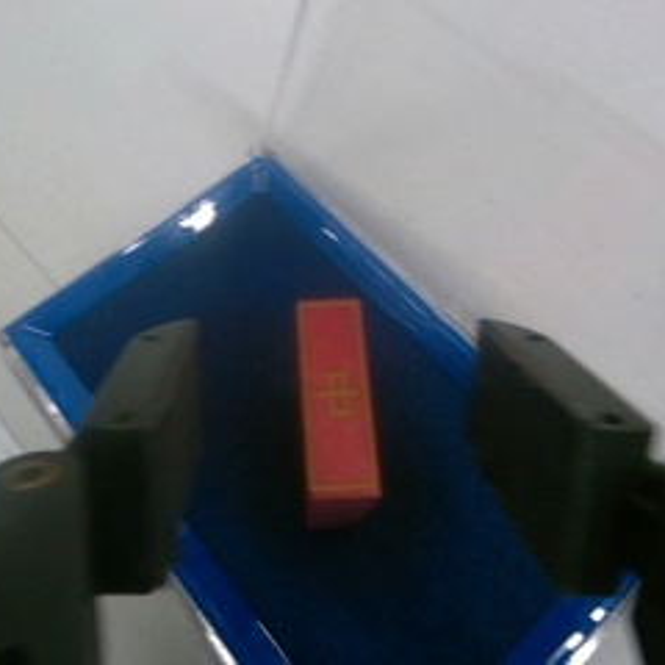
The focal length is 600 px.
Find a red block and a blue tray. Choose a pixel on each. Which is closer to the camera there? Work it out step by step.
Red block: pixel (336, 408), depth: about 9.4 cm
Blue tray: pixel (112, 320), depth: about 14.7 cm
Comparison: 9.4 < 14.7
Answer: red block
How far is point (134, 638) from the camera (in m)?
0.132
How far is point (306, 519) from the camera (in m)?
0.125
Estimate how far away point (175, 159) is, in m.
0.187
